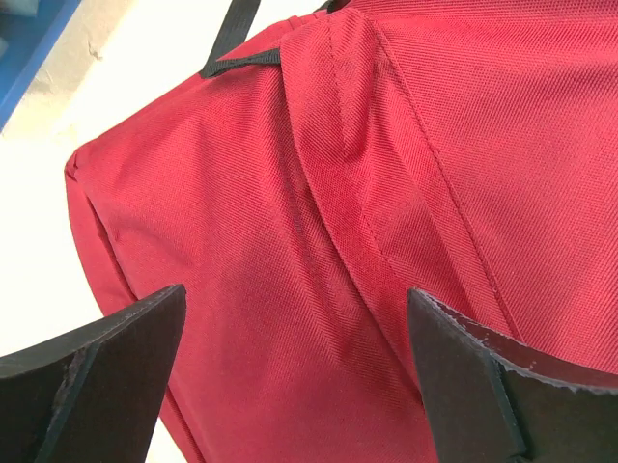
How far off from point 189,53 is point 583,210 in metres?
0.343

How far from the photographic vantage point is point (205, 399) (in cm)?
21.0

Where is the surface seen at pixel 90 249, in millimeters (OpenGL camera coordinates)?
(-153, -10, -253)

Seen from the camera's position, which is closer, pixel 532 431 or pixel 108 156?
pixel 532 431

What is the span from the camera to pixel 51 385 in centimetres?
7.2

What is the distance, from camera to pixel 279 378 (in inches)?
7.40

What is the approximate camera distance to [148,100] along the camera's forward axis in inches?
13.84

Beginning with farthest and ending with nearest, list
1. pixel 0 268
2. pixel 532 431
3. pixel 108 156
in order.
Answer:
pixel 0 268, pixel 108 156, pixel 532 431

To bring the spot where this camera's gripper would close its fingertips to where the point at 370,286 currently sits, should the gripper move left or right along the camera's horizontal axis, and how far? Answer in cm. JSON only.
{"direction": "right", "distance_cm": 3.3}

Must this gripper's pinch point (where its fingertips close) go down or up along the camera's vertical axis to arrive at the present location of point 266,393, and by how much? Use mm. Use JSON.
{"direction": "down", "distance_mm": 57}

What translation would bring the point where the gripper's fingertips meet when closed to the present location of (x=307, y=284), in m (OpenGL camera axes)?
(0.005, 0.002, -0.025)

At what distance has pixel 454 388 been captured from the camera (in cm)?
9.7

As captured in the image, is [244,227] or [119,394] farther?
[244,227]

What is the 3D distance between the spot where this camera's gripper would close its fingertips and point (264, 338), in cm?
5.1

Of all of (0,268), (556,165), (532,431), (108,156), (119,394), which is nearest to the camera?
(532,431)

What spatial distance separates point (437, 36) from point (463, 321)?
13.7cm

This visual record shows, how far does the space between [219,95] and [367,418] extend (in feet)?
0.573

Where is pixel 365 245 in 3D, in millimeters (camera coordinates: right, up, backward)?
(23, -5, -176)

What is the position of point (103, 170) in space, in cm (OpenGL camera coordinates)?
(-12.4, 3.8, -21.8)

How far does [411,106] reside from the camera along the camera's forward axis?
180 mm

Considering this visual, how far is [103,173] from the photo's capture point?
0.218 meters

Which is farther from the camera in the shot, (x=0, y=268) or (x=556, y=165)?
(x=0, y=268)

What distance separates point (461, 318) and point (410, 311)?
0.103ft

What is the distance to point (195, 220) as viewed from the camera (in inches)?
7.70

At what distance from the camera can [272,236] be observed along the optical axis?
0.577 feet

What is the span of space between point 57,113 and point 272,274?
318 millimetres

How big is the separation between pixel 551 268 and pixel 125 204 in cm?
22.1
